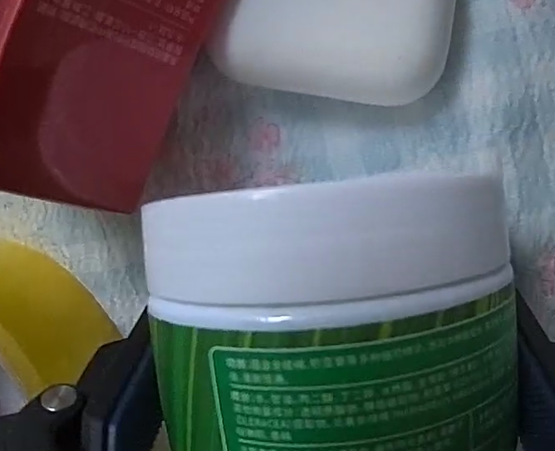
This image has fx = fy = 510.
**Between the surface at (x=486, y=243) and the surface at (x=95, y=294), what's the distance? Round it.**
The distance is about 11 cm.

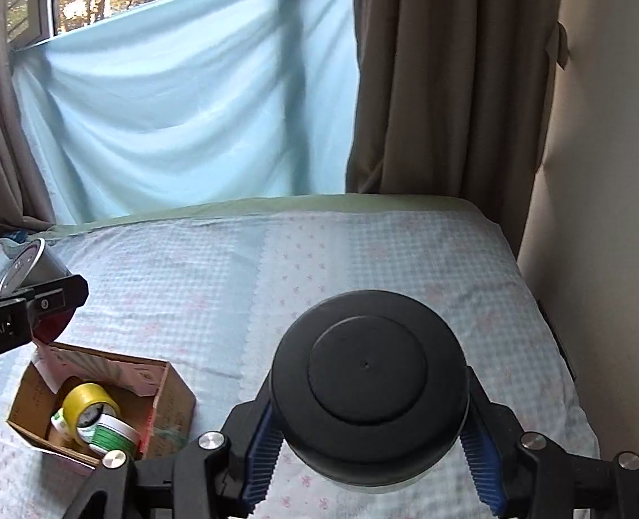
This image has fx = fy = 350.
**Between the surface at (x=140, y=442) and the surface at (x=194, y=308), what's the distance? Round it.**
The distance is about 27 cm.

